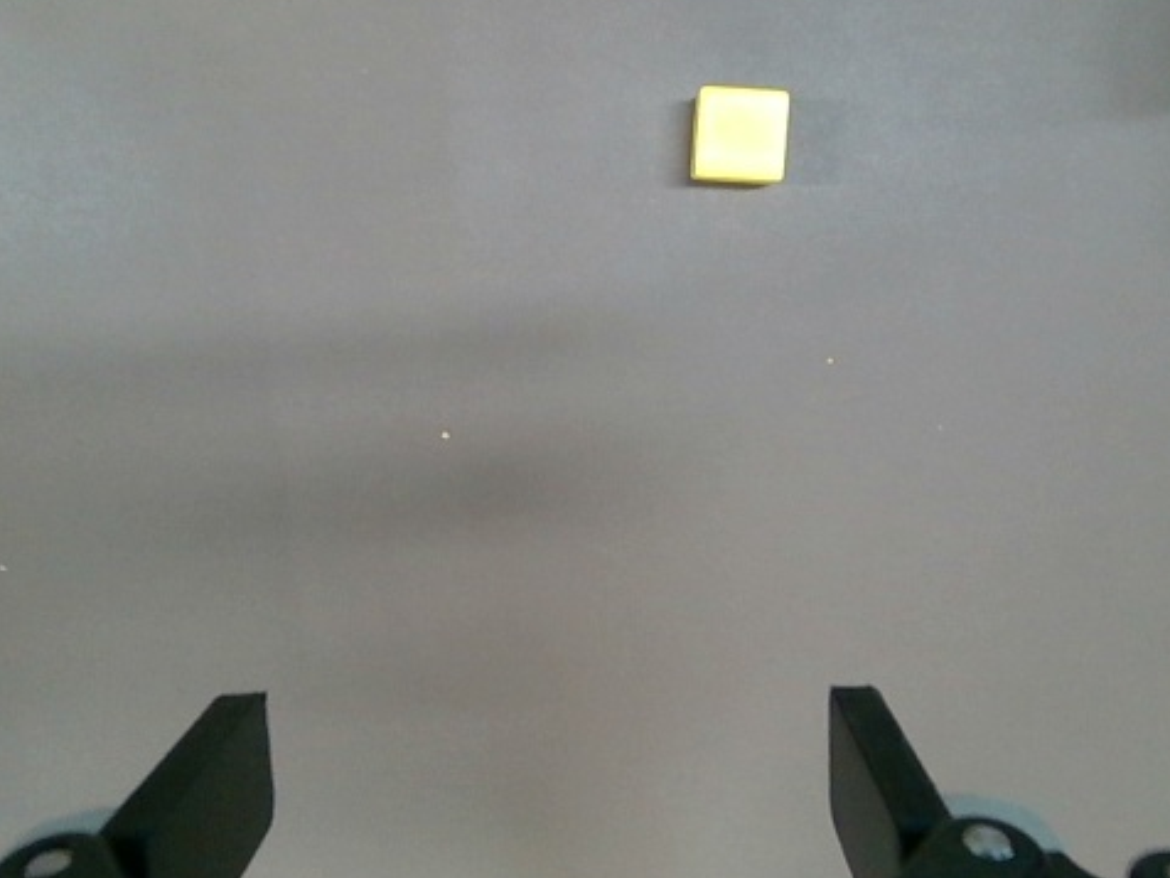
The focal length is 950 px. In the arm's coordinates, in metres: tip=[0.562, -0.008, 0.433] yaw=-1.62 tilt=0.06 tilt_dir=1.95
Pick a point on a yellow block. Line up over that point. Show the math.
Yellow block: at (741, 138)
Spot straight below the gripper: (628, 357)
Gap right in the image ~ 0.065 m
Gap up in the image ~ 0.129 m
Image right, in the arm's axes = (cos(yaw), sin(yaw)) = (cos(-1.62), sin(-1.62)) = (-0.049, -0.999)
Image up, in the arm's axes = (-sin(yaw), cos(yaw)) = (0.999, -0.049)
Move = gap right * image right + gap up * image up = 0.065 * (-0.049, -0.999) + 0.129 * (0.999, -0.049) = (0.126, -0.071) m
New position = tip + move = (0.562, -0.008) + (0.126, -0.071) = (0.688, -0.079) m
Distance to move = sqrt(0.126**2 + (-0.071)**2) = 0.145 m
Lined up to begin with (within 0.02 m)? 0.145 >= 0.02, so no
